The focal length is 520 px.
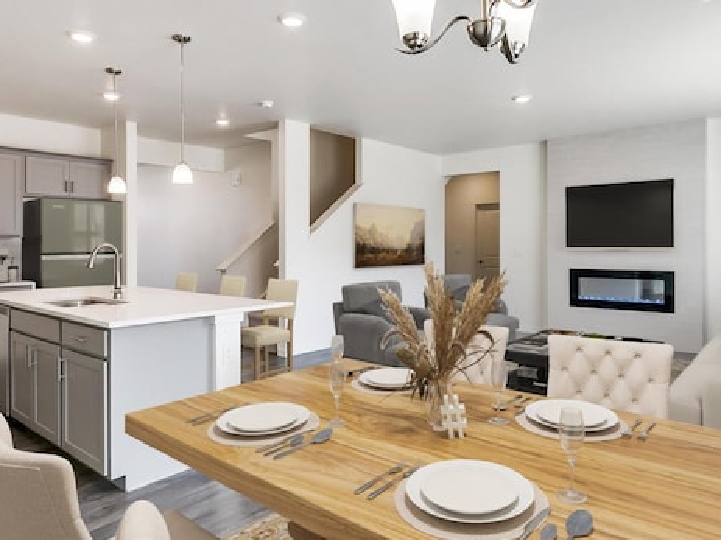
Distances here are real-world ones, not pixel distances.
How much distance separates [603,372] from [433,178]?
648 cm

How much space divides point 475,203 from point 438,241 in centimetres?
177

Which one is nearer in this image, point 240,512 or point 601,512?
point 601,512

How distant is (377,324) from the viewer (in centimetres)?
460

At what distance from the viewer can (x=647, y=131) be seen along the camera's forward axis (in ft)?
19.3

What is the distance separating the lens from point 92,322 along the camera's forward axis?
2.73m

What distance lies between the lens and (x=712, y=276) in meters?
5.54

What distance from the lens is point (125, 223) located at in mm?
6182

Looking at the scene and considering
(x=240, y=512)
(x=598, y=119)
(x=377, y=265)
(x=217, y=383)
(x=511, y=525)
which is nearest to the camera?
(x=511, y=525)

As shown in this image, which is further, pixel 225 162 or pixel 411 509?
pixel 225 162

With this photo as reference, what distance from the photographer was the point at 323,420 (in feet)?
4.92

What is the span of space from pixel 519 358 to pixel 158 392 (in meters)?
2.50

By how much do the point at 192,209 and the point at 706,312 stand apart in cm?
712

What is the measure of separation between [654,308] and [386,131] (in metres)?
3.90

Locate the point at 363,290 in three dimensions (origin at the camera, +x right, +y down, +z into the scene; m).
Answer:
(0.04, 0.20, 5.07)

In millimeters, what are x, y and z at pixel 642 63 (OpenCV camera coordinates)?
(2198, -1613, 3899)

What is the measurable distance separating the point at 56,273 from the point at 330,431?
206 inches

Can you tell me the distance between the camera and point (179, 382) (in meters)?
2.99

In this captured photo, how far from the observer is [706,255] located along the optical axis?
5494 mm

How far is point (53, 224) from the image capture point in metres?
5.58

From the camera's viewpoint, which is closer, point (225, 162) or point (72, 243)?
point (72, 243)

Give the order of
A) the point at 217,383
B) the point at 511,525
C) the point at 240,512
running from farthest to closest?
the point at 217,383 > the point at 240,512 > the point at 511,525

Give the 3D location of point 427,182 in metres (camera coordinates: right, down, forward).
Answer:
(1.05, -1.34, 7.97)
